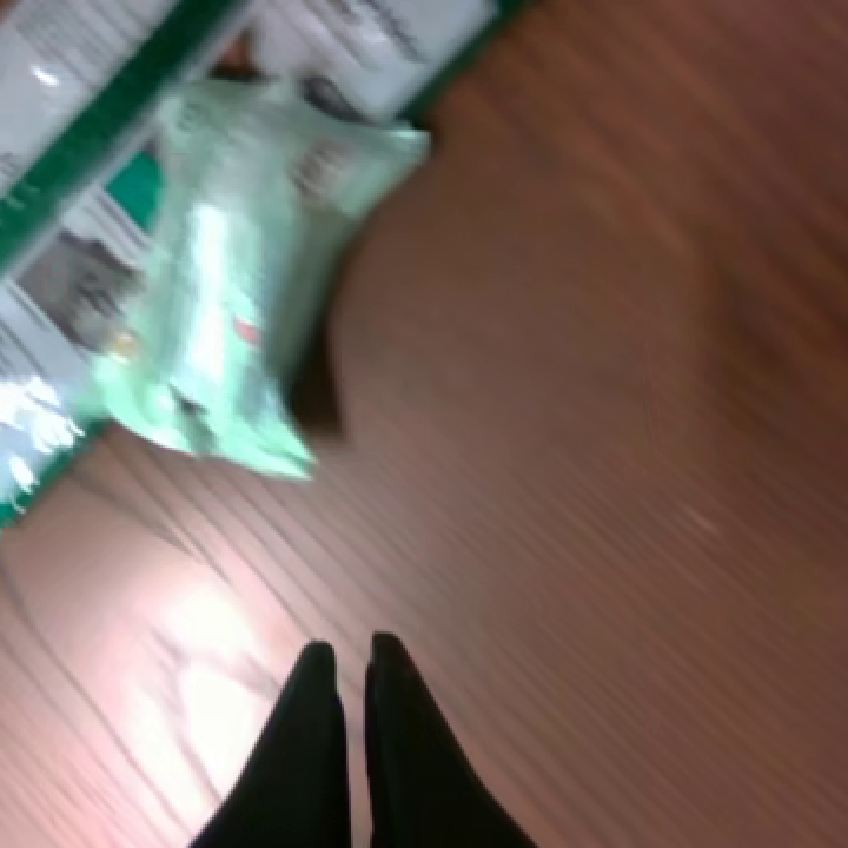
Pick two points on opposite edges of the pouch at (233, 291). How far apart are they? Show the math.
Real span: about 12.4 cm
Opposite edges: (177, 448), (303, 101)
Span in pixels = sqrt((303 - 177)^2 + (448 - 101)^2) = 369 px
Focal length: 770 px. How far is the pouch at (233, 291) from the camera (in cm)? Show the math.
Distance from the camera = focal length * real span / span in pixels = 770 * 12.4 / 369 = 25.9 cm
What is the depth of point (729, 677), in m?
0.25
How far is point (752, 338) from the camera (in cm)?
24.1
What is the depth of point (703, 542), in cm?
24.7
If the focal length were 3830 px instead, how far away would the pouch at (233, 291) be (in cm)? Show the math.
Distance from the camera = focal length * real span / span in pixels = 3830 * 12.4 / 369 = 128.7 cm
